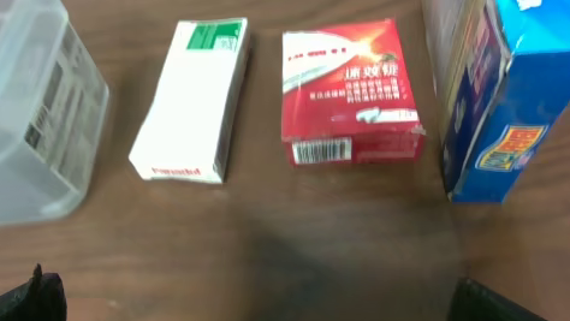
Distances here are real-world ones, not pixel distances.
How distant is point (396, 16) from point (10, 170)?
0.26 metres

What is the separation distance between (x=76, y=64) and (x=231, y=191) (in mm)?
123

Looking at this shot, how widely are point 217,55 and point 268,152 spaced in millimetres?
71

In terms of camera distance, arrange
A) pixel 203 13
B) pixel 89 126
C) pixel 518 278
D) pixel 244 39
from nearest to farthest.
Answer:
pixel 518 278, pixel 89 126, pixel 244 39, pixel 203 13

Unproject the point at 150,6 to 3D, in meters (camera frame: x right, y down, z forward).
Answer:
(-0.117, -0.134, 0.333)

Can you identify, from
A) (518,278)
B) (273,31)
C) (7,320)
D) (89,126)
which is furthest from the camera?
(273,31)

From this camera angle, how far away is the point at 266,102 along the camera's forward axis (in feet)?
0.84

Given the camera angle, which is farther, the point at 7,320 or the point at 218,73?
the point at 218,73

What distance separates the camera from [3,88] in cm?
16.0

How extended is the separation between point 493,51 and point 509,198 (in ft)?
0.32

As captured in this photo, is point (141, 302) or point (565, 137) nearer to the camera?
point (141, 302)

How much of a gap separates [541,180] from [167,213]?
0.20 m

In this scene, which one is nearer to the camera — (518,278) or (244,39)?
(518,278)

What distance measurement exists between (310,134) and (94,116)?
146 mm

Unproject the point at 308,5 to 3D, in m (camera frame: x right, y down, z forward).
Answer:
(0.018, -0.121, 0.307)

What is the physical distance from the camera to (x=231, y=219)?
214mm

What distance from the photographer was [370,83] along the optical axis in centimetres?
21.2

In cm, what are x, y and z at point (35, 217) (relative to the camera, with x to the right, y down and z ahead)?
(-15.1, 3.4, 22.3)

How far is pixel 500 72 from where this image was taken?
13.3 centimetres

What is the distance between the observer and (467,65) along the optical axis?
16.9 centimetres

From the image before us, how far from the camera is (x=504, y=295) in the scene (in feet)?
0.59

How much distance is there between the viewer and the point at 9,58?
0.17 m

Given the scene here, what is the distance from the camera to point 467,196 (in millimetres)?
200
